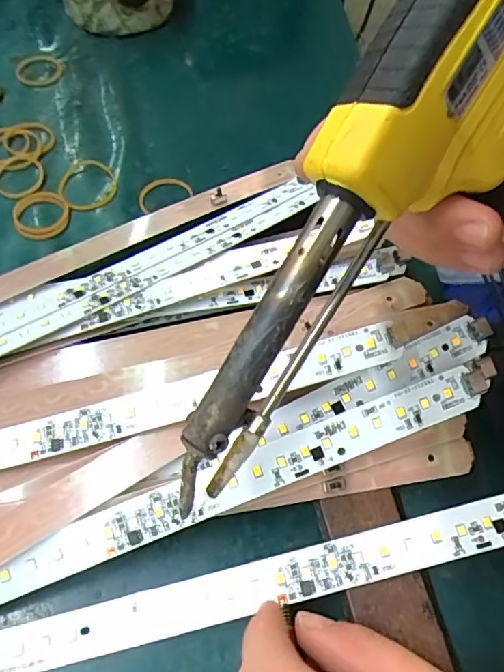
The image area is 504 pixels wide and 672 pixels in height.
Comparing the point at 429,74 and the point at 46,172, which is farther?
the point at 46,172

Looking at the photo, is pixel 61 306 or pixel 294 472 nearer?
pixel 294 472

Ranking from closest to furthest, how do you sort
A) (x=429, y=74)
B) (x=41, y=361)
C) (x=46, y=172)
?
(x=429, y=74) → (x=41, y=361) → (x=46, y=172)

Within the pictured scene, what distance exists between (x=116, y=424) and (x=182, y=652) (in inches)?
3.49

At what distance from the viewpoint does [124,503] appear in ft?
0.645

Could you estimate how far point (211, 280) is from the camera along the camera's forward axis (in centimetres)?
24.9

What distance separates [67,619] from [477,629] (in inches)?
6.14

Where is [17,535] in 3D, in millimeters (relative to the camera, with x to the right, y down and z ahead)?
(-87, 74, 193)

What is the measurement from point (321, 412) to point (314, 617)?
0.074 metres

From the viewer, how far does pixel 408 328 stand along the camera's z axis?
0.223 m

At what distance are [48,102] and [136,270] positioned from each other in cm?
17.8

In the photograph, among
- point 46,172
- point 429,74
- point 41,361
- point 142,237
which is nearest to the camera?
point 429,74

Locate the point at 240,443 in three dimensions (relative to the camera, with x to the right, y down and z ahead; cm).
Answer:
(-0.4, 3.5, 16.6)

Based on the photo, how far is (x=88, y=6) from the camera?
385mm

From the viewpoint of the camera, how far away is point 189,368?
22.3 cm

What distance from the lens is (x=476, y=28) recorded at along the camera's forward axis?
137mm

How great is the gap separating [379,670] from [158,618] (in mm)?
80

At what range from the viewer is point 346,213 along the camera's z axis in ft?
0.489

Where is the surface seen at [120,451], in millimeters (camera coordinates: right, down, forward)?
(-52, 46, 205)

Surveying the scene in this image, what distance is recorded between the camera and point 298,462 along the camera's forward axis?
19.9cm

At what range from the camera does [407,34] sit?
138mm

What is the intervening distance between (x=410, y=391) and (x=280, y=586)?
0.088 meters

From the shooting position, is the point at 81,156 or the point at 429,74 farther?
the point at 81,156
